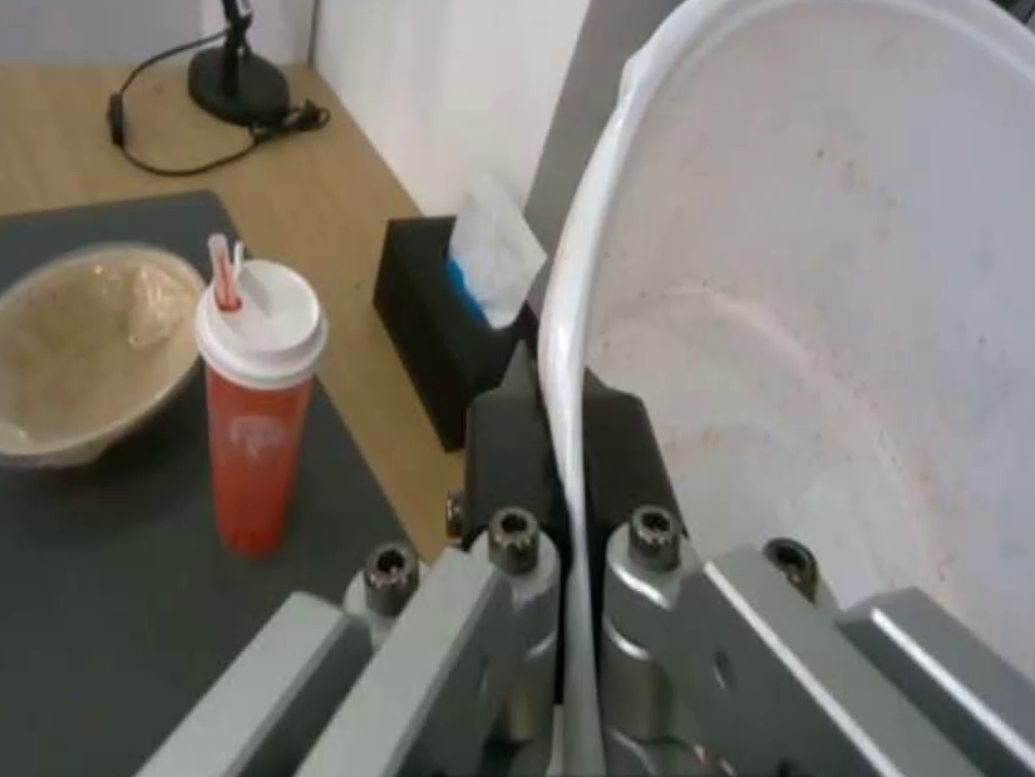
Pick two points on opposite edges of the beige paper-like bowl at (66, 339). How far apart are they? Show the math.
Actual span ≈ 15.5 cm
Opposite edges: (21, 278), (133, 428)
Span in pixels = sqrt((133 - 21)^2 + (428 - 278)^2) = 187 px
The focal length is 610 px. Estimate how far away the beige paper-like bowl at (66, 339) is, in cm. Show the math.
Distance from the camera = focal length * actual span / span in pixels = 610 * 15.5 / 187 = 50.6 cm
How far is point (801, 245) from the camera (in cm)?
19.4
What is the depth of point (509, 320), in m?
0.677
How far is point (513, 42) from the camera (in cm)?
75.4
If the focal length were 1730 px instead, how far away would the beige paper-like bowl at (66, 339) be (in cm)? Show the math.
Distance from the camera = focal length * actual span / span in pixels = 1730 * 15.5 / 187 = 143.4 cm
